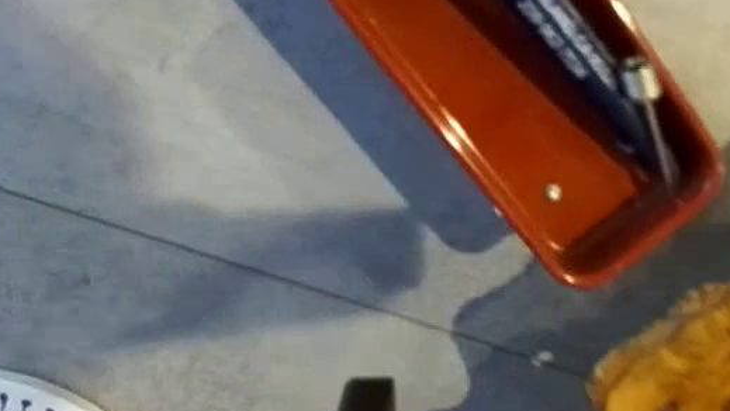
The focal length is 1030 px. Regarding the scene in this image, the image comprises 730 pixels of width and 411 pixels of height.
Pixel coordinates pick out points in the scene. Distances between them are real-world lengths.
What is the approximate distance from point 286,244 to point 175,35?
60 mm

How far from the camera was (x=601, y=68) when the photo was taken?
0.752 feet

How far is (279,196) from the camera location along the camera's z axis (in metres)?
0.28

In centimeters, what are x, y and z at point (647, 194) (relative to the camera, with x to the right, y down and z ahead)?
(7.0, -0.3, 25.2)

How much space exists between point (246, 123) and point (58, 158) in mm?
48

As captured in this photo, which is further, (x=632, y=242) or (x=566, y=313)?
(x=566, y=313)

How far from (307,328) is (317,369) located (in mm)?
13

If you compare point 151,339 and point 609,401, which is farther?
point 151,339

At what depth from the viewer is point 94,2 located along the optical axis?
26.3 centimetres

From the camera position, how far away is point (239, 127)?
27.3 centimetres

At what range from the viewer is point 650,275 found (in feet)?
0.94

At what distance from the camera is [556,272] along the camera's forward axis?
24.1 cm

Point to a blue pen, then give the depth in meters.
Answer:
(557, 20), 0.223 meters

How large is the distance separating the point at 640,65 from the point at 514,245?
0.07 meters

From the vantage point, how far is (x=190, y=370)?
0.29 meters

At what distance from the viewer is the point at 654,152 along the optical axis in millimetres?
241

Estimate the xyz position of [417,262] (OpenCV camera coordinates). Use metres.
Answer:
(0.015, 0.016, 0.284)

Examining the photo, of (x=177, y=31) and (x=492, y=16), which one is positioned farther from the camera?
(x=177, y=31)
